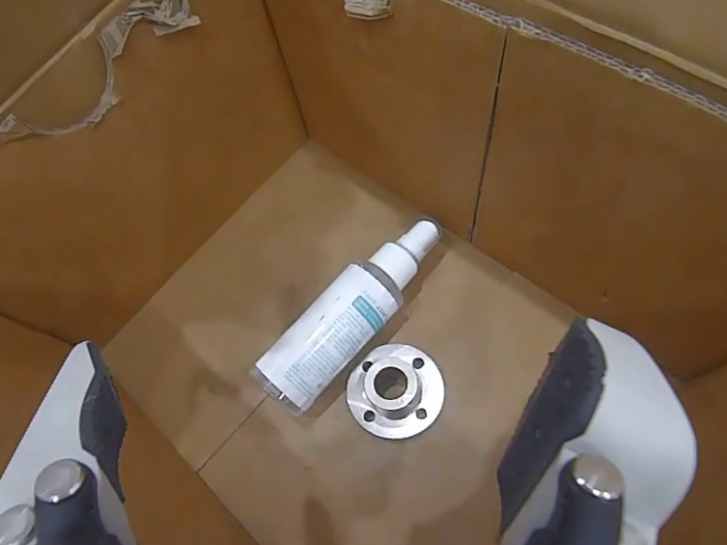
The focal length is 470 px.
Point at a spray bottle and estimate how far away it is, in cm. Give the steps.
Position in the image: (338, 323)
Endpoints: (273, 396), (433, 223)
Size in the image = √((433 - 273)² + (396 - 223)²) = 236 px
Actual size ≈ 13.9 cm
Distance from the camera = focal length · actual size / size in the image = 470 · 13.9 / 236 = 27.7 cm
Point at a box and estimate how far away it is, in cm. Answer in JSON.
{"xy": [693, 154], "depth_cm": 13.9}
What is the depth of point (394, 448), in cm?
27.0
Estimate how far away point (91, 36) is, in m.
0.197
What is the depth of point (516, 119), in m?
0.182
